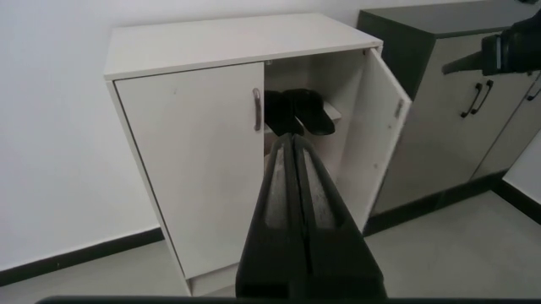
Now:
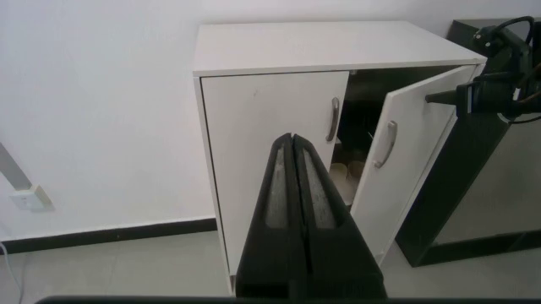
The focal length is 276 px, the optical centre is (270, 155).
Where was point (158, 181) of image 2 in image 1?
[96, 197]
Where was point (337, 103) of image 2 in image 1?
[258, 93]
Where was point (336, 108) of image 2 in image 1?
[257, 98]
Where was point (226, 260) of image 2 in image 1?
[179, 267]
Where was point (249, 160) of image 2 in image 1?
[182, 159]
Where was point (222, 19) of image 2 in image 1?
[137, 21]
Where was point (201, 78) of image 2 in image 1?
[114, 81]
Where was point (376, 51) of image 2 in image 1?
[288, 41]
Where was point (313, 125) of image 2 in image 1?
[239, 117]
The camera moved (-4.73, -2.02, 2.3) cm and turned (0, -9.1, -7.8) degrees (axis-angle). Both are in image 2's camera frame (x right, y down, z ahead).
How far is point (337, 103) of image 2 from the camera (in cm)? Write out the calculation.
In image 1: (258, 93)
Lens distortion: small
Corrected for the turn = (258, 93) rotated by (0, 9.1, 7.8) degrees = (310, 94)
Parallax in x = 310 - 337 = -27 px
Pixels from centre = 310 - 270 = 40 px
Depth = (focal length · move right - pixels from centre · move ahead) / parallax = (276 · (-4.73) - 40 · 2.3) / (-27) = (-1305.48 - 92) / (-27) = -1397.48 / (-27) = 51.8 cm
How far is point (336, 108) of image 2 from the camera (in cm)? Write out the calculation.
In image 1: (257, 98)
Lens distortion: small
Corrected for the turn = (257, 98) rotated by (0, 9.1, 7.8) degrees = (309, 99)
Parallax in x = 309 - 336 = -27 px
Pixels from centre = 309 - 270 = 39 px
Depth = (focal length · move right - pixels from centre · move ahead) / parallax = (276 · (-4.73) - 39 · 2.3) / (-27) = (-1305.48 - 89.7) / (-27) = -1395.18 / (-27) = 51.7 cm
